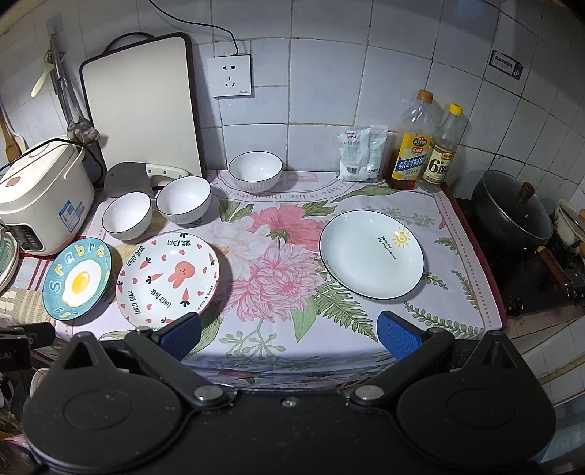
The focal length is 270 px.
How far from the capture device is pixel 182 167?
57.3cm

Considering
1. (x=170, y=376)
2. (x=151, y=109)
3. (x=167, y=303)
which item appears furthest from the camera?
(x=151, y=109)

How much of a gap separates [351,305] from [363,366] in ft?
0.368

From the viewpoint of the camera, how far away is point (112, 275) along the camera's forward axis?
1.511 feet

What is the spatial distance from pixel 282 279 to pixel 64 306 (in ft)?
1.480

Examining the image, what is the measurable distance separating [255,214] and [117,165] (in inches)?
14.64

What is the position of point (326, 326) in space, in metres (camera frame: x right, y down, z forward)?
(0.060, 0.118, 0.421)

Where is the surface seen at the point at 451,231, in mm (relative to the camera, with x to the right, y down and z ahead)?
(382, -50, 558)

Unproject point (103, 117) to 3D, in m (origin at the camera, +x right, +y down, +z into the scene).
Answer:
(-0.423, -0.310, 0.456)

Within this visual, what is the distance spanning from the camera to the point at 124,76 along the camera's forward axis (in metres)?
0.401

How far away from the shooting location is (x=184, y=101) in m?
0.464

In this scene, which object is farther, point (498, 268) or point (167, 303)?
point (498, 268)

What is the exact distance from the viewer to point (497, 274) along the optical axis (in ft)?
1.740

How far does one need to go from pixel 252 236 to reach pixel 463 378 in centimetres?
49.1

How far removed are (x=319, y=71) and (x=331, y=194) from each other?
0.919 ft

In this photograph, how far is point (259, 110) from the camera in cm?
53.3

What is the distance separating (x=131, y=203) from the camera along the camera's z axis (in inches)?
20.63

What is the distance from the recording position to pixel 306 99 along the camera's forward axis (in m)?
0.513

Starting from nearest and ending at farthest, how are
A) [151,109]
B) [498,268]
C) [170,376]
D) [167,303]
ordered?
[170,376]
[167,303]
[151,109]
[498,268]

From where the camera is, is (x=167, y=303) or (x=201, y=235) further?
(x=201, y=235)

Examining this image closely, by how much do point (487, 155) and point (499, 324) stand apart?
476 mm

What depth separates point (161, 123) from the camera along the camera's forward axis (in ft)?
1.611

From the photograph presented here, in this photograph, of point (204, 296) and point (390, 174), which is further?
point (390, 174)
